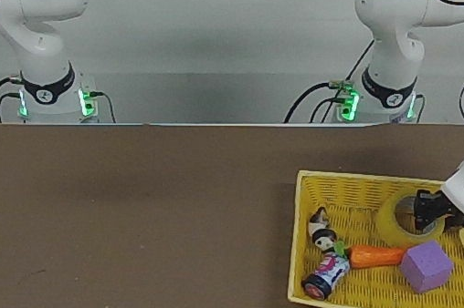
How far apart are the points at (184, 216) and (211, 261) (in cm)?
11.8
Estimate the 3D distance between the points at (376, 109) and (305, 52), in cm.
59.3
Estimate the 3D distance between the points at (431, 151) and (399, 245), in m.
0.30
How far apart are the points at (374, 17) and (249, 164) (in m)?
0.39
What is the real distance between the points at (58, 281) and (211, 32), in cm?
108.8
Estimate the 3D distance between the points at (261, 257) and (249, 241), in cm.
4.3
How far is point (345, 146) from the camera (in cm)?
121.7
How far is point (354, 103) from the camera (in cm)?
137.4
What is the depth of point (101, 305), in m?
0.98
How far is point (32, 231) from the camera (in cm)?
107.3
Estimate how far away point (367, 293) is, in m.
0.99
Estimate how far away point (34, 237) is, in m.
1.06
